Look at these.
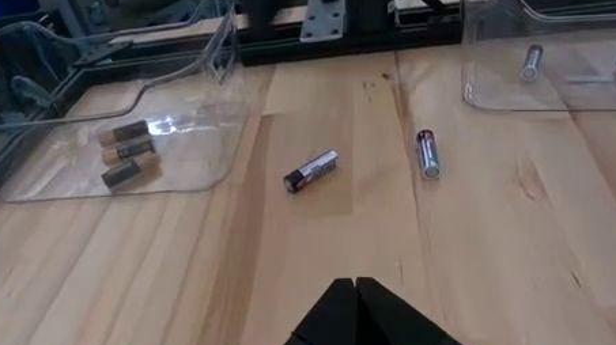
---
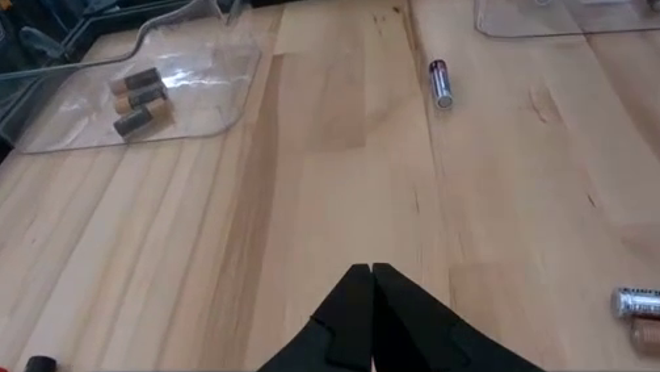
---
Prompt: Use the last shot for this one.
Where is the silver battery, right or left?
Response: Right

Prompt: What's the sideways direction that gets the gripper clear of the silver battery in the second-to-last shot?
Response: Left

